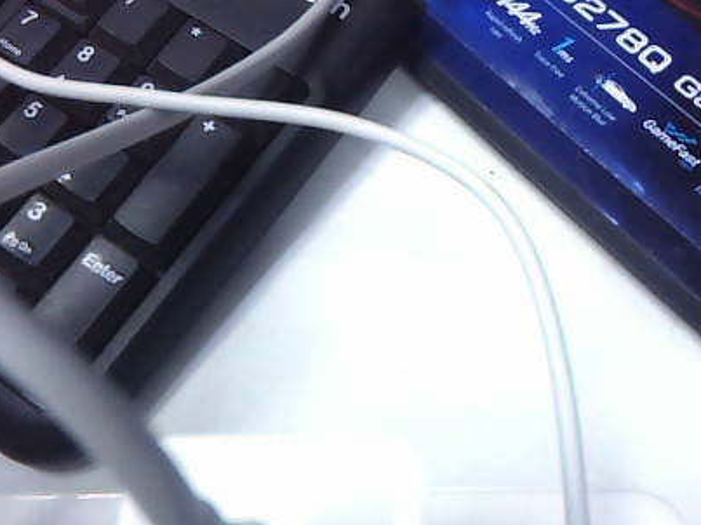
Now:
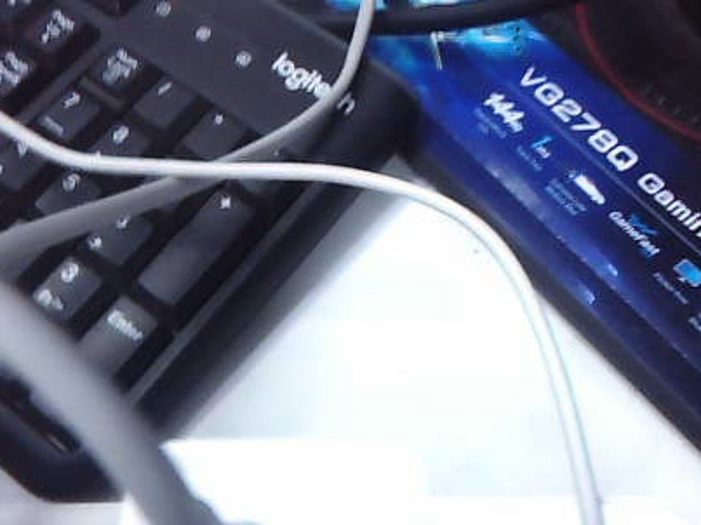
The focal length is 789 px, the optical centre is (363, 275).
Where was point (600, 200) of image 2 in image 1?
[632, 108]
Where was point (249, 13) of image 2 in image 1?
out of view
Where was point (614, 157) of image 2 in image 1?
[646, 58]
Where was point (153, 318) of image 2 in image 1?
[134, 259]
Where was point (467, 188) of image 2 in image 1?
[480, 102]
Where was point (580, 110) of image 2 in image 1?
[604, 7]
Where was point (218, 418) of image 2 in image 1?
[210, 369]
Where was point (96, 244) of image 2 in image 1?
[65, 178]
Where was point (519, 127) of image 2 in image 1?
[536, 30]
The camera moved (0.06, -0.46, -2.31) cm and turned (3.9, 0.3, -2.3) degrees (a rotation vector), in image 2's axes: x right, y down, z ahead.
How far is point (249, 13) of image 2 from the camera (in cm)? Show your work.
In image 1: out of view, so can't triangulate
Depth by eye: about 24.2 cm
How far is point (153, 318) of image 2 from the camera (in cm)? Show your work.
In image 1: (134, 259)
Lens distortion: small
With the camera's turn undone = (134, 259) rotated by (-3.9, -0.3, 2.3) degrees = (129, 303)
Shift in x = 129 - 153 = -24 px
Pixels from centre = 129 - 363 = -234 px
Depth = (focal length * move right - pixels from centre * move ahead) / shift = (789 * 0.06 - (-234) * (-2.31)) / (-24) = (47.34 - 540.54) / (-24) = -493.2 / (-24) = 20.6 cm
